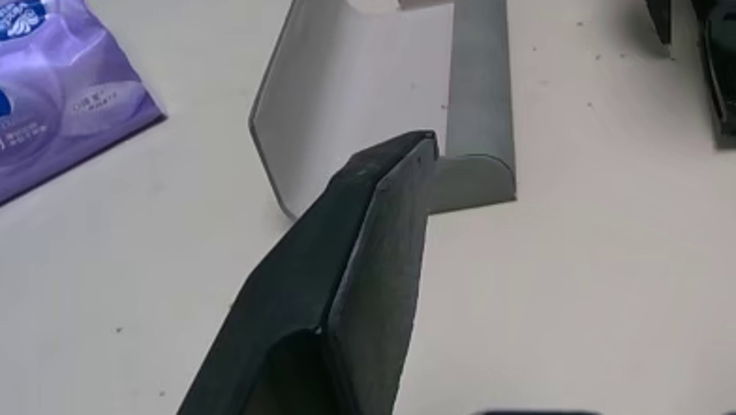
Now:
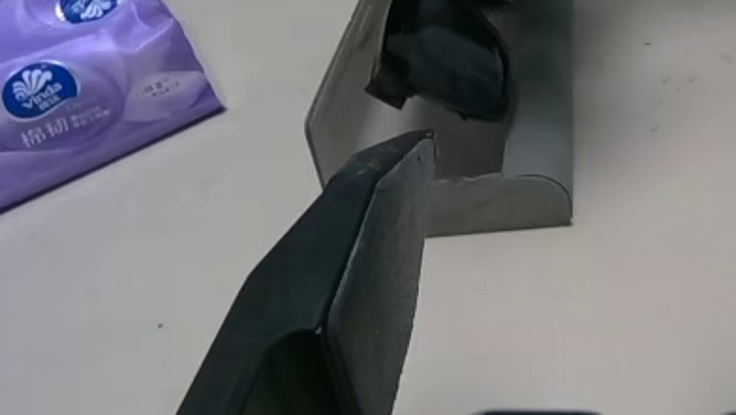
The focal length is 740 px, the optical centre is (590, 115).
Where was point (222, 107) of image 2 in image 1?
[163, 116]
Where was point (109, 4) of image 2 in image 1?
[37, 20]
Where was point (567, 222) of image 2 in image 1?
[512, 199]
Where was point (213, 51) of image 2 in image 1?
[147, 60]
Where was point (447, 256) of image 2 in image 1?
hidden
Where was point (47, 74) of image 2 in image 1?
out of view
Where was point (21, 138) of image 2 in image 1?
out of view
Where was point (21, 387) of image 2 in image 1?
out of view
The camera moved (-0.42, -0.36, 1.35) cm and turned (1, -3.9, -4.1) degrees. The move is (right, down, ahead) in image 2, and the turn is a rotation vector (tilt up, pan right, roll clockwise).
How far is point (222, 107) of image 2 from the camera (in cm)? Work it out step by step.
Same point in image 1: (163, 116)
Lens distortion: small
With the camera's turn undone = (163, 116) rotated by (-1, 3.9, 4.1) degrees = (228, 101)
Disparity in x = 228 - 222 = 6 px, too small to triangulate
Depth: about 34.2 cm
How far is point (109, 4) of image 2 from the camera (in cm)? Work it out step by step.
Same point in image 1: (37, 20)
Lens distortion: too large to triangulate
Depth: about 30.2 cm
